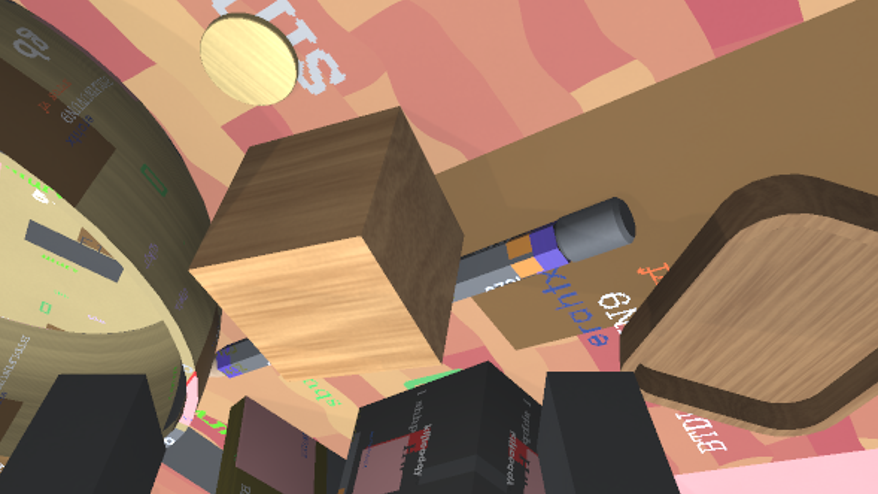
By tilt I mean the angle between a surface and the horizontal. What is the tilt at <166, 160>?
Approx. 67 deg
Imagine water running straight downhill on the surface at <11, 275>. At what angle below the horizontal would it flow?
Approx. 0 deg
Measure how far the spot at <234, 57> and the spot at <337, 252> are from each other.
Approx. 46 millimeters
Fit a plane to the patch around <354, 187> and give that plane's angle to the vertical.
Approx. 0 deg
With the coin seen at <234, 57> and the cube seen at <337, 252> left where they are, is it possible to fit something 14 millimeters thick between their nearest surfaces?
No
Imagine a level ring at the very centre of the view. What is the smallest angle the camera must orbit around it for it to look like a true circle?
Approx. 46 deg
